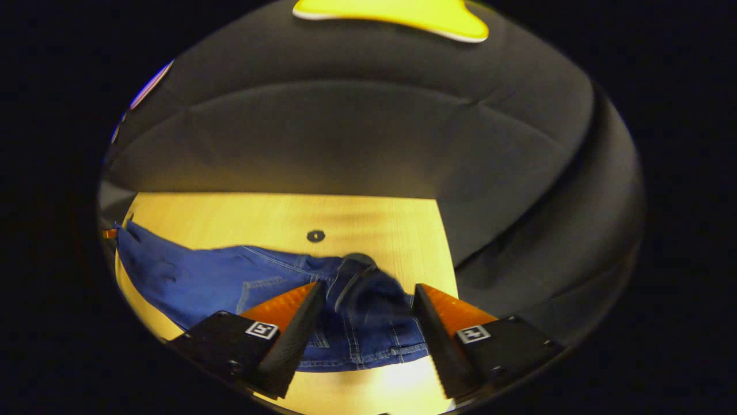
> Guess how far the surface at (394, 210) is from the lens.
approximately 33.4 centimetres
> What's the distance from my viewpoint to the surface at (397, 249)?
approximately 29.3 centimetres
> Quick one: depth of the surface at (356, 234)?
approximately 30.9 centimetres
> Answer this for the image: the surface at (497, 302) closer to the camera than the surface at (383, 209)?
no
